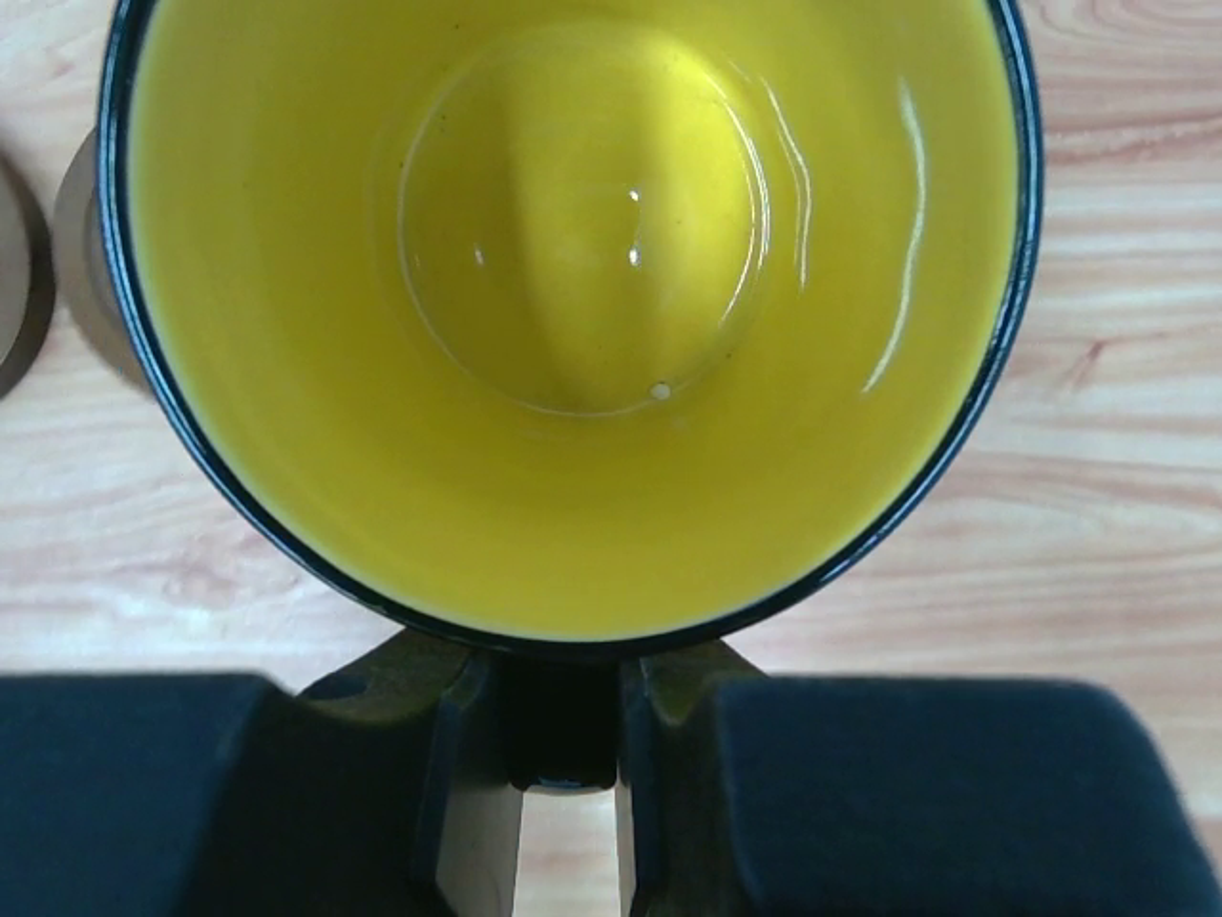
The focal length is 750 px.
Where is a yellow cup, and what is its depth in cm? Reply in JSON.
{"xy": [575, 319], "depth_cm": 13.2}
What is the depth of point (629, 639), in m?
0.080
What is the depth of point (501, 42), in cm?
12.0
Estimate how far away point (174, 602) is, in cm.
25.1
